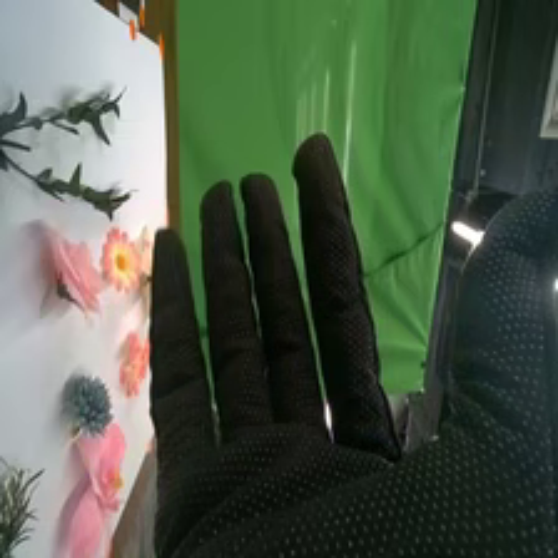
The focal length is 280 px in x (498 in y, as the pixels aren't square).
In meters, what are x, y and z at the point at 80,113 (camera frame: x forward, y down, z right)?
(0.236, -0.078, -0.170)

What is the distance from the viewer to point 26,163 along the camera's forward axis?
187 millimetres

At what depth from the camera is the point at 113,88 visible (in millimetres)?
281

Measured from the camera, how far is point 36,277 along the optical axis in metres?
0.198

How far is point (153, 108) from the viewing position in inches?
14.96

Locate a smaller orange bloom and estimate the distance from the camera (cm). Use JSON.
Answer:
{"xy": [133, 364], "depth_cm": 32.4}

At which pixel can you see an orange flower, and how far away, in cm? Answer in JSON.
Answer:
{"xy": [120, 260], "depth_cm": 29.7}

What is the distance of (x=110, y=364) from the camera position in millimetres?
284

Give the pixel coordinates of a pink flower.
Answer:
(75,267)

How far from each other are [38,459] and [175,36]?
1.353ft

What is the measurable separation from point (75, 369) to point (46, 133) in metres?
0.110

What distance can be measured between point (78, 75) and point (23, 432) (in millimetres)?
159

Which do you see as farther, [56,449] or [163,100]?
[163,100]

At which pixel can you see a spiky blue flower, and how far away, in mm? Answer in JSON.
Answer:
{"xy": [88, 404], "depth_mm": 237}

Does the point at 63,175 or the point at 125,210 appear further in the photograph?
the point at 125,210

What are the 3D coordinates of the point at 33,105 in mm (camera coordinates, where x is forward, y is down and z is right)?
(192, -66, -170)

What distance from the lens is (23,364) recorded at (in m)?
0.189

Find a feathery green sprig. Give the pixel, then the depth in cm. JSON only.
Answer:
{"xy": [16, 504], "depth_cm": 18.7}

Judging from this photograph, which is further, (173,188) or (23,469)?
(173,188)

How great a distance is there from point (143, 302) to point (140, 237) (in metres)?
0.045

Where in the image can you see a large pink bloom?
(103, 467)

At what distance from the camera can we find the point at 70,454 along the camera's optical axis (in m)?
0.235

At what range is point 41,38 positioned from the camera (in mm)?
196
